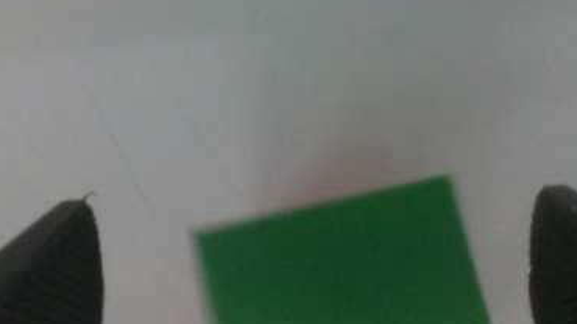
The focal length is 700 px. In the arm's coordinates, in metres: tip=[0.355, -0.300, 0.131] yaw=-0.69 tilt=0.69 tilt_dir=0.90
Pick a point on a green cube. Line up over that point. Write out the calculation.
Green cube: pixel (339, 268)
Spot straight below the gripper: (323, 244)
Gap right in the picture ≈ 0.003 m
Gap up in the picture ≈ -0.005 m
Picture right, in the arm's axes = (cos(yaw), sin(yaw)) = (cos(-0.69), sin(-0.69)) = (0.771, -0.637)
Picture up, in the arm's axes = (-sin(yaw), cos(yaw)) = (0.637, 0.771)
Move = gap right × picture right + gap up × picture up = 0.003 × (0.771, -0.637) + (-0.005) × (0.637, 0.771) = (-0.001, -0.006) m
Target = tip + move = (0.355, -0.300) + (-0.001, -0.006) = (0.354, -0.306) m
Length of the move = √((-0.001)² + (-0.006)²) = 0.006 m
Lined up already (within 0.02 m)? 0.006 < 0.02, so yes
